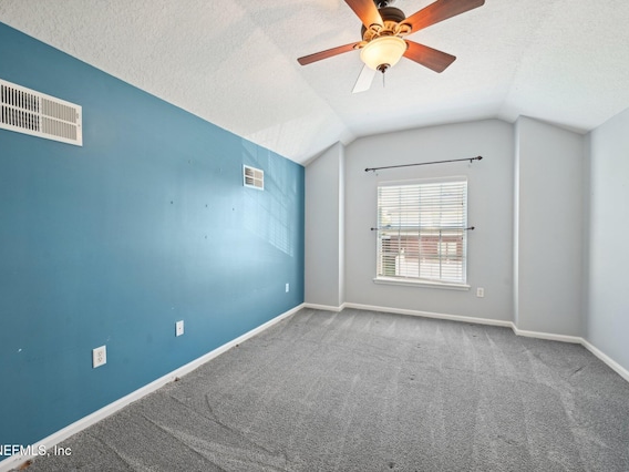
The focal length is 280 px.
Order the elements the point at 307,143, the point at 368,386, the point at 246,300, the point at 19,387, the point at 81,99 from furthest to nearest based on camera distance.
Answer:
the point at 307,143
the point at 246,300
the point at 368,386
the point at 81,99
the point at 19,387

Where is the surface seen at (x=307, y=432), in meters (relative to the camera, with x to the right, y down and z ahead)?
(-0.05, 1.21, 1.70)

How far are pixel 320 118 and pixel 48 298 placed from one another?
3007 millimetres

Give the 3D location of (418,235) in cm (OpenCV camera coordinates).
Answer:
(148, 0, 407)

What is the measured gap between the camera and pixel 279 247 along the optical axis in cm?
377

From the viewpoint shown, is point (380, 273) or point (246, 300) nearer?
point (246, 300)

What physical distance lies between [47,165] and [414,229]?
3.92 m

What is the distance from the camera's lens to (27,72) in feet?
4.76

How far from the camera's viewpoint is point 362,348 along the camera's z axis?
2925mm

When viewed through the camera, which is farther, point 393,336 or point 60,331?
point 393,336

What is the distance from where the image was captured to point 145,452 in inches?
59.3

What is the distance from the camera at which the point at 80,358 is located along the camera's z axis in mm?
1659

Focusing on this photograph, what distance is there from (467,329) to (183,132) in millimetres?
3841

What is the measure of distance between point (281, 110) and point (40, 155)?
2043mm

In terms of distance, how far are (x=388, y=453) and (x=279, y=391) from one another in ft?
2.88

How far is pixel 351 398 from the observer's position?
2.08 meters

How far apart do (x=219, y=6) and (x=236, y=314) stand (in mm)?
2624

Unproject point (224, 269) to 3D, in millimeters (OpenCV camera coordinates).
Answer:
(-938, 350, 2823)

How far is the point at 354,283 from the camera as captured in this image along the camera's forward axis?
4374 mm

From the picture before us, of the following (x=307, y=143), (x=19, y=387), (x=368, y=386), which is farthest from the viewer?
(x=307, y=143)

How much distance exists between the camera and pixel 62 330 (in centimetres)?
158

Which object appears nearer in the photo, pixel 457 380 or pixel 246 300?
pixel 457 380

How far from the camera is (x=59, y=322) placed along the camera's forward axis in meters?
1.56
